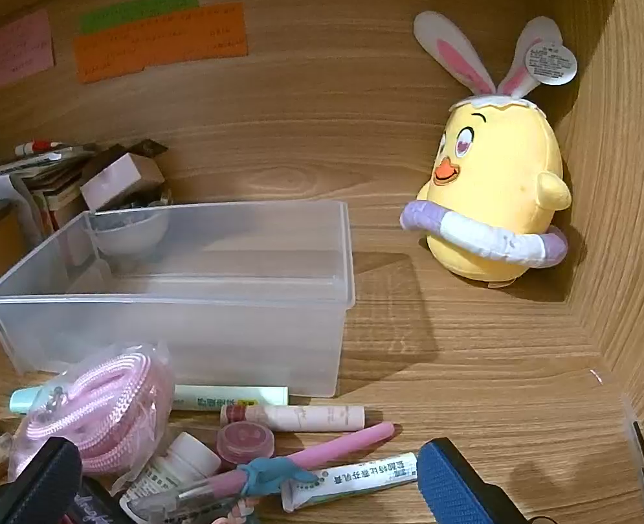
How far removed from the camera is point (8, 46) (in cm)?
35.0

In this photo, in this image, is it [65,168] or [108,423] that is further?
[65,168]

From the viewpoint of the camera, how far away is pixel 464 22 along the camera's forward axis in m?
0.368

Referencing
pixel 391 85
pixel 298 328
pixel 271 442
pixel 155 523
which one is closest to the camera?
pixel 155 523

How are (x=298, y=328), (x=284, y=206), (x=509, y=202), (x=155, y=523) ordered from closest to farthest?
1. (x=155, y=523)
2. (x=298, y=328)
3. (x=509, y=202)
4. (x=284, y=206)

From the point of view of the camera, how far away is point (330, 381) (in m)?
0.239

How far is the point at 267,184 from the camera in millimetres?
464

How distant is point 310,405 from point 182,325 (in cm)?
8.8

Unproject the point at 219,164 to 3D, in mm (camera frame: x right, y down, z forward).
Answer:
(-116, -117, 451)

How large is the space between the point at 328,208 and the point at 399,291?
3.85 inches

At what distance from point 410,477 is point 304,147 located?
362 mm

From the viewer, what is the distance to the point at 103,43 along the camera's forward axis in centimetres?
37.3

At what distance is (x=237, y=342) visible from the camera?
226 millimetres

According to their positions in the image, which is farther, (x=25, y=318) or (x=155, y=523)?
(x=25, y=318)

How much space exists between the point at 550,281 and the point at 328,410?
0.989 ft

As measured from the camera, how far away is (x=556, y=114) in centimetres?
34.6

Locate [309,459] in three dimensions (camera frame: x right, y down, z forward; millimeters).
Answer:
(-4, 96, 180)

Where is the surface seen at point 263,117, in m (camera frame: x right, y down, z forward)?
(-0.060, -0.165, 0.429)

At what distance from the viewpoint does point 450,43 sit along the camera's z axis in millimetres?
357

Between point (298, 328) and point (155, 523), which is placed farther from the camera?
point (298, 328)

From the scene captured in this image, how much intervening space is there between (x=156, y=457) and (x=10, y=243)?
0.273 m

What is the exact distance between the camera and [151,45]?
382 millimetres

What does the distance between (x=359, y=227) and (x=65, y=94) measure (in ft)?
1.331
